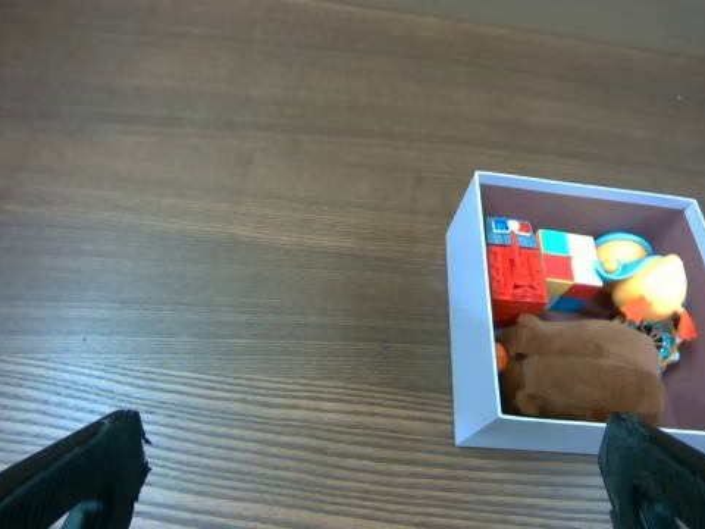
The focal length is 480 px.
Depth comparison between pixel x=298, y=199 and pixel x=488, y=470: which is farther? Answer in JSON.

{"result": "pixel x=298, y=199"}

Is distance camera to pixel x=178, y=396 smaller than 70 cm? Answer in JSON.

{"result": true}

Give me the range from the camera to pixel x=59, y=294. I need it in centimetres. Answer in JSON.

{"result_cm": 38.6}

Give me the range from the camera to pixel x=642, y=256. I need it in centimetres. Answer in JSON.

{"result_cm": 38.5}

Please report the distance between the lens and pixel x=436, y=215. I need it in centimetres. Answer in JSON.

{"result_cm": 45.6}

Quick one: depth of pixel x=388, y=143? I need it in centimetres. Answer in JSON.

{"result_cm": 50.0}

